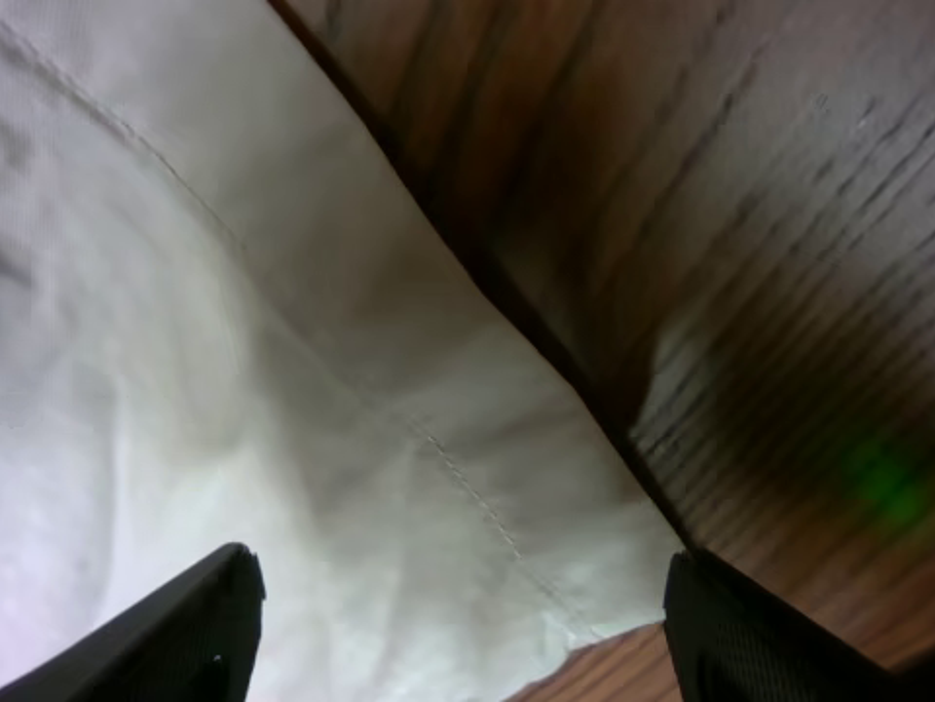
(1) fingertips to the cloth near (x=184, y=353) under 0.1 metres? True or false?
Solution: true
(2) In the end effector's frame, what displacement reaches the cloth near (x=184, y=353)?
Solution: left 0.050 metres / up 0.023 metres / forward 0.031 metres
